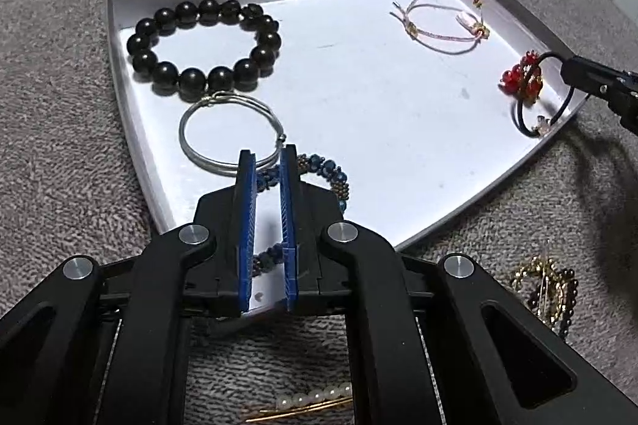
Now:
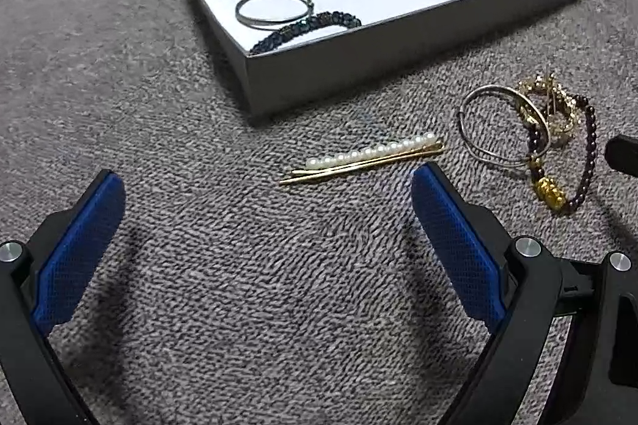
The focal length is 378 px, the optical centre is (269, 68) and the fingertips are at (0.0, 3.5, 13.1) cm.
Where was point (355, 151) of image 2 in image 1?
[334, 385]
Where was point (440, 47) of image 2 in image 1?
[440, 228]
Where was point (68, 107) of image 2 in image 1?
out of view
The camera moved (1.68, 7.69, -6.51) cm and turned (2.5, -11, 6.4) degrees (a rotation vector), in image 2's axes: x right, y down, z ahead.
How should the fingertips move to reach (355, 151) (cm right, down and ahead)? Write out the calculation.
Same point in image 1: (334, 385)
Lens distortion: too large to triangulate
Estimated depth ≈ 14.9 cm
Right of the camera ≈ 3.5 cm
Down from the camera ≈ 3.4 cm
From the fingertips = (right, down, depth) − fingertips = (3.5, 3.4, 14.9) − (0.0, 3.5, 13.1) = (3.5, -0.1, 1.8) cm
Between the fingers? no
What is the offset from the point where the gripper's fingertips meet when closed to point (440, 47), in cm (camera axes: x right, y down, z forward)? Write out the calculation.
Same point in image 1: (440, 228)
Lens distortion: too large to triangulate
Estimated depth ≈ 18.7 cm
Right of the camera ≈ 9.1 cm
Down from the camera ≈ -1.1 cm
From the fingertips = (right, down, depth) − fingertips = (9.1, -1.1, 18.7) − (0.0, 3.5, 13.1) = (9.1, -4.6, 5.6) cm
Between the fingers? no
